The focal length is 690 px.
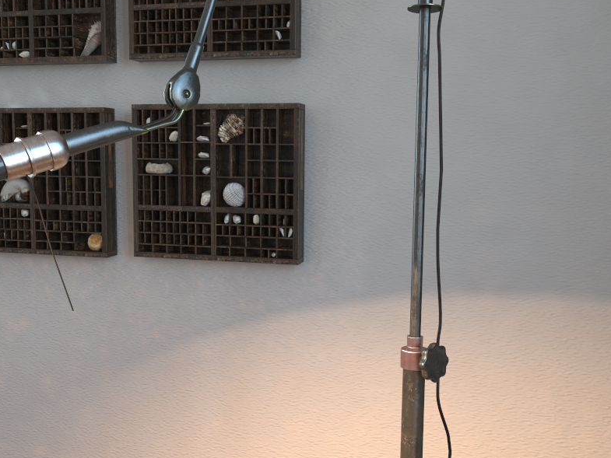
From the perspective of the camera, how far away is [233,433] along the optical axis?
1912 mm

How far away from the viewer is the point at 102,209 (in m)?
1.90

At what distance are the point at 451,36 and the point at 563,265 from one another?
2.05 feet

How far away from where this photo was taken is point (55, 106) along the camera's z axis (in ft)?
6.55

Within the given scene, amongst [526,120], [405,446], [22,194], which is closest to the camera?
[405,446]

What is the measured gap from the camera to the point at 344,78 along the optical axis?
1782 mm

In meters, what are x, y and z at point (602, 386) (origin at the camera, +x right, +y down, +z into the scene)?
(0.72, 0.38, 1.67)

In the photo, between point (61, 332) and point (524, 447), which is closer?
point (524, 447)

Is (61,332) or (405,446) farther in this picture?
(61,332)

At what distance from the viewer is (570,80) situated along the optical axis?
5.40 ft

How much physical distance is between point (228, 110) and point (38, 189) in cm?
61

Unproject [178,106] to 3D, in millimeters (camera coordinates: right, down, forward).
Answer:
(-134, -129, 730)

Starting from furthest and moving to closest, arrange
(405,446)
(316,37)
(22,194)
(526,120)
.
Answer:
(22,194)
(316,37)
(526,120)
(405,446)

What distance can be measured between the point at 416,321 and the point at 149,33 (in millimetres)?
1230

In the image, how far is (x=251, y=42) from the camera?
178 cm

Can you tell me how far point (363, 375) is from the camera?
1.81 m

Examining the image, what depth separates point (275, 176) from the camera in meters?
1.80

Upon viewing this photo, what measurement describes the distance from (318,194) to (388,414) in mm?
600

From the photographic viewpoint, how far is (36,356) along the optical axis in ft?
6.75

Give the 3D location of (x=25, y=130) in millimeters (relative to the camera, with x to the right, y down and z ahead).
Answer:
(-810, -286, 1995)

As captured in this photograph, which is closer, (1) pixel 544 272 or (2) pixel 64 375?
(1) pixel 544 272

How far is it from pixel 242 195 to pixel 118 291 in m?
0.48

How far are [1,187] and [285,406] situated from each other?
1.04 metres
